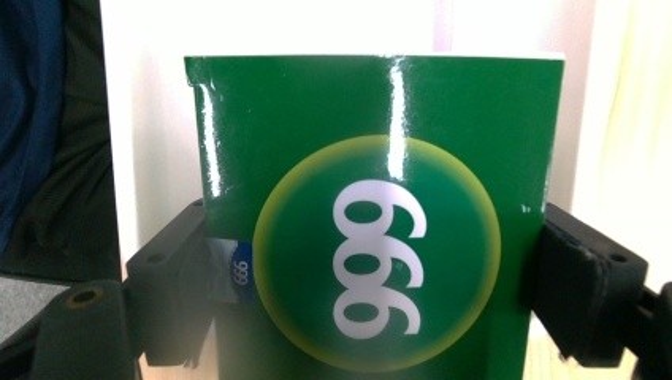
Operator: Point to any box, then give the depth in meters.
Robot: 381,220, 0.073 meters
